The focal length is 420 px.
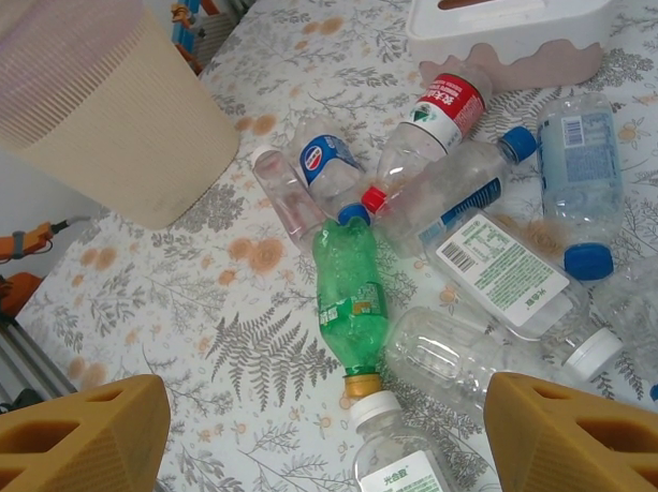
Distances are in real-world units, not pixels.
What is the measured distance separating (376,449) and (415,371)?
0.065m

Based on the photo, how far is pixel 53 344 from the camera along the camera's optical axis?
1.891 ft

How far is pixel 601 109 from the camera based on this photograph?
35.5 centimetres

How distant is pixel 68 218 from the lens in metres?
0.733

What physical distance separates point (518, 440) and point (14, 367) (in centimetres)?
71.3

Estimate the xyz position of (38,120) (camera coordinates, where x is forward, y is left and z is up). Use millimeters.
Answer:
(409, 287, 124)

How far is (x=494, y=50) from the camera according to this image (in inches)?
16.40

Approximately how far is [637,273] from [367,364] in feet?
0.689

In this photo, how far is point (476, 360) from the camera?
308mm

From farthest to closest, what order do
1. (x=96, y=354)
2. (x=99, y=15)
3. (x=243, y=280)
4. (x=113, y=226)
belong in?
(x=113, y=226)
(x=96, y=354)
(x=243, y=280)
(x=99, y=15)

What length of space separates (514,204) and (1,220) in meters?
0.738

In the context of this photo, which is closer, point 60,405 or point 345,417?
point 60,405

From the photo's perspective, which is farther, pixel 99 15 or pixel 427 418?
pixel 99 15

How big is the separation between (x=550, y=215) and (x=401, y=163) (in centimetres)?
14.4

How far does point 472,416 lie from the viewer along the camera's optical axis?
0.322 metres

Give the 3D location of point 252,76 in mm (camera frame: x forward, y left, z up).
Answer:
(683, 124, 277)

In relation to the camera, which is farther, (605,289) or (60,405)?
(605,289)

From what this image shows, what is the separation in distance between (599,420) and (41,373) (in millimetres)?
669

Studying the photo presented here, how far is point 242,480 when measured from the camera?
0.384 metres

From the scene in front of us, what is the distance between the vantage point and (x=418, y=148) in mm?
417

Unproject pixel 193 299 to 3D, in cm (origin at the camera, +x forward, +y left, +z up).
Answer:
(51.0, 16.4, -6.5)

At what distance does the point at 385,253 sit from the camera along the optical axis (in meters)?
0.434

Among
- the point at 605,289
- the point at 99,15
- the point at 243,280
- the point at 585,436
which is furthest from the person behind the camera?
the point at 243,280
